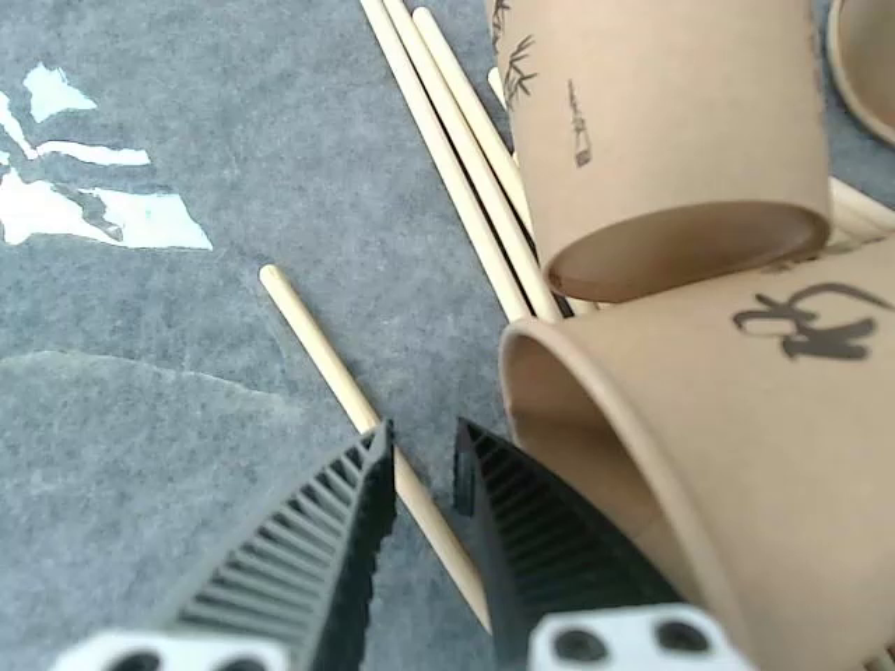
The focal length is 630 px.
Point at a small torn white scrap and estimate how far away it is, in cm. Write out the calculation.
Location: (88, 154)
Edge pixels: (37, 147), (150, 161)
Span in pixels = √((150 - 37)² + (161 - 147)²) = 114 px
Real span ≈ 3.3 cm
Distance = focal length × real span / span in pixels = 630 × 3.3 / 114 = 18.2 cm
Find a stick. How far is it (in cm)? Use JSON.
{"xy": [318, 348], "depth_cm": 15.4}
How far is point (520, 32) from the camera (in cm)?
12.6
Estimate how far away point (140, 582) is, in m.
0.143
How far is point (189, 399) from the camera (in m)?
0.154
